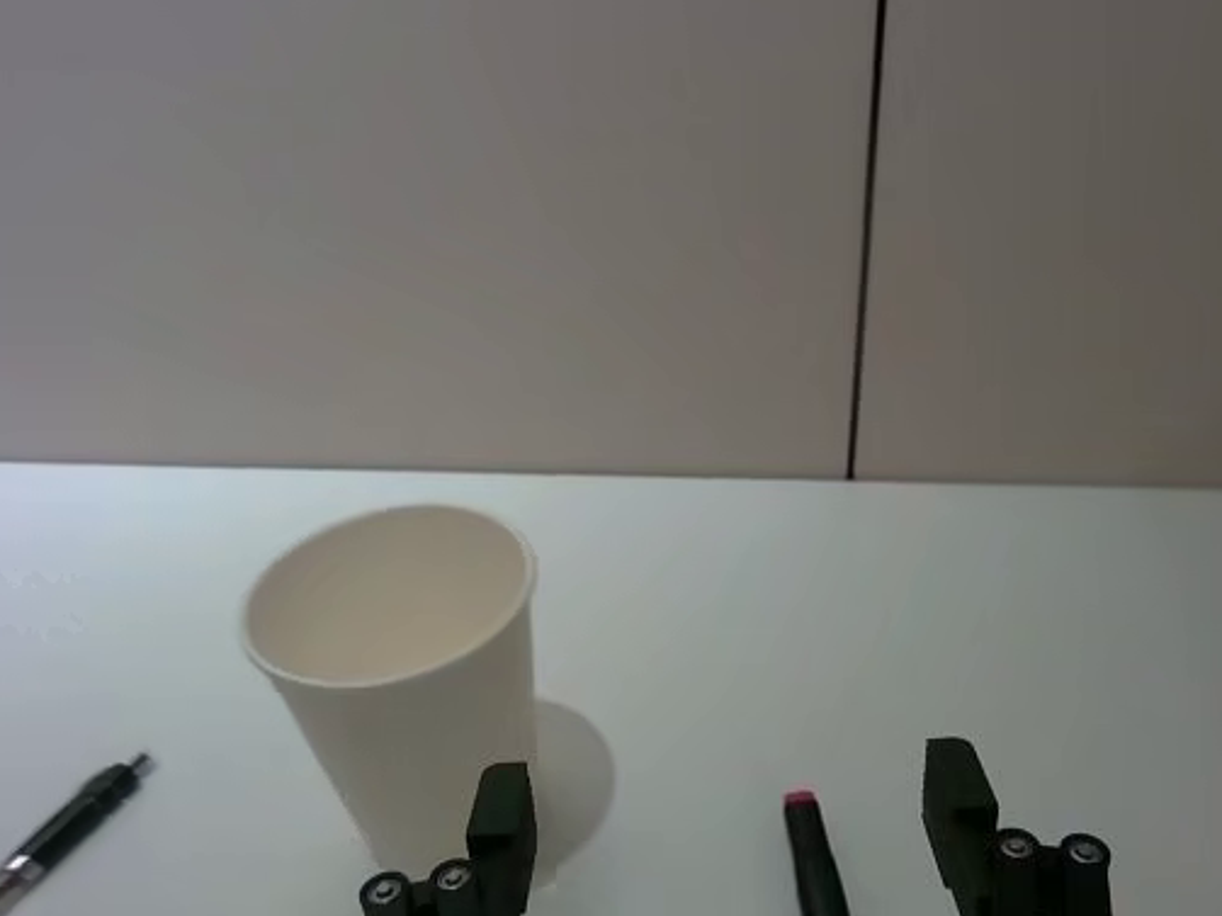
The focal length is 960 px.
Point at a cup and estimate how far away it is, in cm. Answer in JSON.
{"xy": [389, 632], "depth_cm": 34.6}
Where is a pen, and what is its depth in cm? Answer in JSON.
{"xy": [44, 844], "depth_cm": 34.7}
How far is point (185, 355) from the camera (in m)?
0.526
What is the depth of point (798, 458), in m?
0.538
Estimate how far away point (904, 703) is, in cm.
40.5
